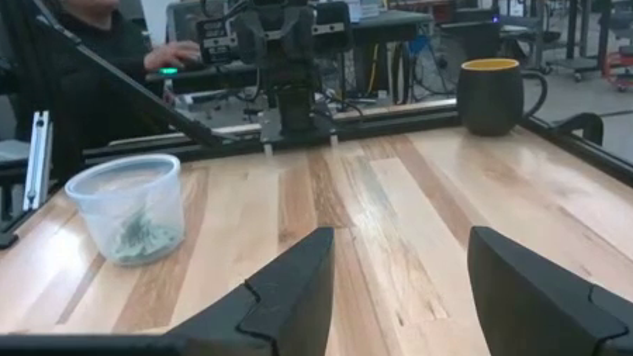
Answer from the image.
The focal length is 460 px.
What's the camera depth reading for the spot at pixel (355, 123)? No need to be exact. 810 millimeters
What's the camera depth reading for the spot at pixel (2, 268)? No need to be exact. 500 millimeters
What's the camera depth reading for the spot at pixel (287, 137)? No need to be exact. 750 millimeters
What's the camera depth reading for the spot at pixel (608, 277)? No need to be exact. 361 millimeters
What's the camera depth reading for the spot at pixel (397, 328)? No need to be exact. 346 millimeters
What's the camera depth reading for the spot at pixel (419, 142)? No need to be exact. 726 millimeters
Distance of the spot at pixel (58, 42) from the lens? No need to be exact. 696 millimeters
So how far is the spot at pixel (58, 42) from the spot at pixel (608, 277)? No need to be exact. 757 millimeters
